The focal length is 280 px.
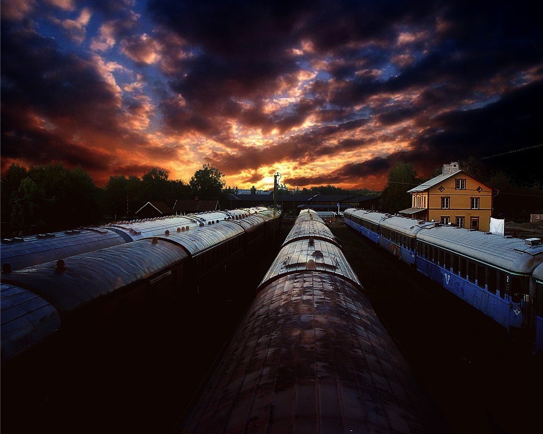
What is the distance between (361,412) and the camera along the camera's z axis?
121 inches

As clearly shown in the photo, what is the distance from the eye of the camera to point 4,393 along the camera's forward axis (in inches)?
173

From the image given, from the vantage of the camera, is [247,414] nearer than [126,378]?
Yes

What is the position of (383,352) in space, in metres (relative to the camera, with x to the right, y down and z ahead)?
(1.91, 2.32, 4.79)

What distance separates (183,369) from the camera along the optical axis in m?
9.19

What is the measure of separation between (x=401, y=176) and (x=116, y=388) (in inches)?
2952

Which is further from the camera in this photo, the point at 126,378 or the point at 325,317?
the point at 126,378

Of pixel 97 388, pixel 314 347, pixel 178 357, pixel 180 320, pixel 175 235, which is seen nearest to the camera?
pixel 314 347

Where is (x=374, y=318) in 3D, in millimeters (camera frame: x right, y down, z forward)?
(2351, 2312, 6398)

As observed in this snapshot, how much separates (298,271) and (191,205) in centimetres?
7219

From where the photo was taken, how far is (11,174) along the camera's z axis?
47.1 m

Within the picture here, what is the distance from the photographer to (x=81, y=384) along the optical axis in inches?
246

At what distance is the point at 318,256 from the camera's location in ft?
35.2

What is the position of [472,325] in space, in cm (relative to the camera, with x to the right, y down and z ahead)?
(896, 483, 1248)

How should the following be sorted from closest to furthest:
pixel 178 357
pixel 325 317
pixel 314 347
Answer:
pixel 314 347 → pixel 325 317 → pixel 178 357

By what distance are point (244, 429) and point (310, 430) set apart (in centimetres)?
70

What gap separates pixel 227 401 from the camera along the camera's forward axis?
11.5 ft

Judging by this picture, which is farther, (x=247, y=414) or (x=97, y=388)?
(x=97, y=388)

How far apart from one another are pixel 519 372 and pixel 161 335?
12062 millimetres

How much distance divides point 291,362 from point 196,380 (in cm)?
612

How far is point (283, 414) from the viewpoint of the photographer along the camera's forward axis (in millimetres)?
2990

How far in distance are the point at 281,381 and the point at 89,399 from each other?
5761mm

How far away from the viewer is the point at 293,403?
3137mm
